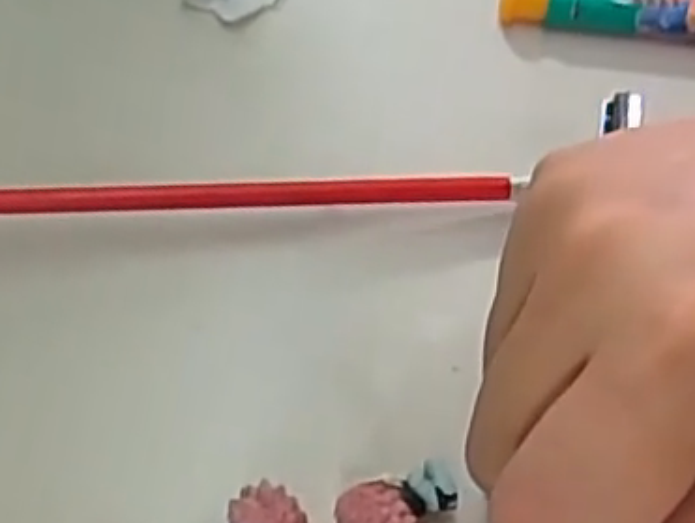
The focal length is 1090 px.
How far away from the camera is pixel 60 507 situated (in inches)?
10.14

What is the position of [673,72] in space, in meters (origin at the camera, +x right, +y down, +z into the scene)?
(0.089, -0.051, 0.316)

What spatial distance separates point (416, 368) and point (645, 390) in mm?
118

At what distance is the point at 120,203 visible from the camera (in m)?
0.28

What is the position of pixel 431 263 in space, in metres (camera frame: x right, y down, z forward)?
(0.022, 0.001, 0.289)

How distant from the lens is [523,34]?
0.32 m

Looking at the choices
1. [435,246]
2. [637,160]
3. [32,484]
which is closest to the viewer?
[637,160]

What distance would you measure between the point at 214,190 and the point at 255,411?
5.7cm

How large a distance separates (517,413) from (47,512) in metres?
0.13

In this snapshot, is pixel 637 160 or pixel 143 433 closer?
pixel 637 160

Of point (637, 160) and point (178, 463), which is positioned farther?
point (178, 463)

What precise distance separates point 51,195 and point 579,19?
0.15 meters

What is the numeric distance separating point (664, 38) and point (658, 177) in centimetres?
14.1

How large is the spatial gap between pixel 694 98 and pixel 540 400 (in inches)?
6.43

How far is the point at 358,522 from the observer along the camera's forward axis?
23.9cm

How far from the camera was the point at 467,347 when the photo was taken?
278mm

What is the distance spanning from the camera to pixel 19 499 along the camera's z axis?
0.26 metres

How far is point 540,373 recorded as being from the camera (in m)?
0.18

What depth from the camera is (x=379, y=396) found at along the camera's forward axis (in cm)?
27.2

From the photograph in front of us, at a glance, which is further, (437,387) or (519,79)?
(519,79)

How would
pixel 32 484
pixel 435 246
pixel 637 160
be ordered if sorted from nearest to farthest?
pixel 637 160 < pixel 32 484 < pixel 435 246

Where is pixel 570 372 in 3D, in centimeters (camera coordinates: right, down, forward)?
(3.5, 1.7, 17.4)

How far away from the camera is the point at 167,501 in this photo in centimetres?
25.8
